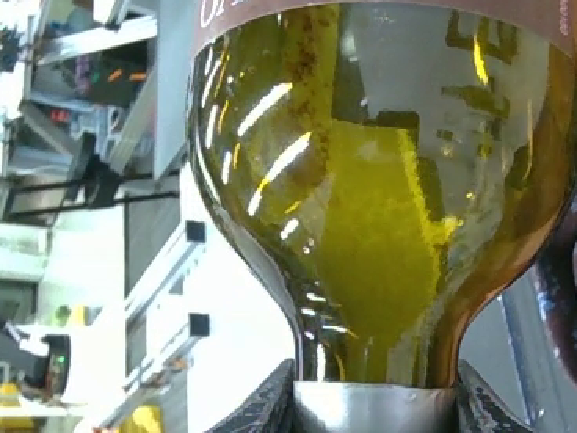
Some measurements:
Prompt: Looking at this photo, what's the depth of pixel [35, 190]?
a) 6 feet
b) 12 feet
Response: b

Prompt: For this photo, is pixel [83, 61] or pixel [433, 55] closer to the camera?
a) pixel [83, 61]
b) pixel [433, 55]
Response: b

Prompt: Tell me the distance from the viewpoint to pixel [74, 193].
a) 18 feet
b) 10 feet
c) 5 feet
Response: b

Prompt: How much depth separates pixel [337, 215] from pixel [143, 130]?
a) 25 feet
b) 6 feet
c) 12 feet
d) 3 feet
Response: c

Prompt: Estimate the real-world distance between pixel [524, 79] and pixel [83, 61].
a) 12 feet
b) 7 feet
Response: a

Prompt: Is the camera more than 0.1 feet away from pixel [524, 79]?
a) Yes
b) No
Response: a

